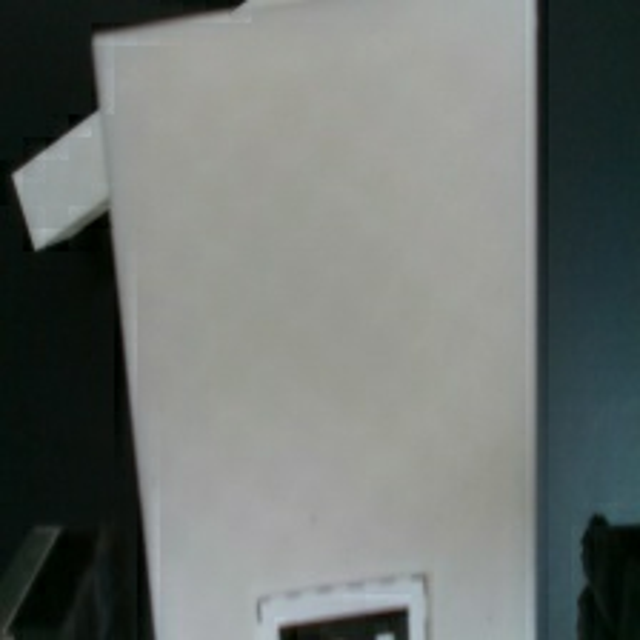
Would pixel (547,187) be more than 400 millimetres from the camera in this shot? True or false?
False

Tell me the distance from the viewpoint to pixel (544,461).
Roughly 238 millimetres.

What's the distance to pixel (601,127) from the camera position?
218 millimetres or so.

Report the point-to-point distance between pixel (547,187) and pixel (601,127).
The distance is about 30 millimetres.

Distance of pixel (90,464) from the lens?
240 millimetres.

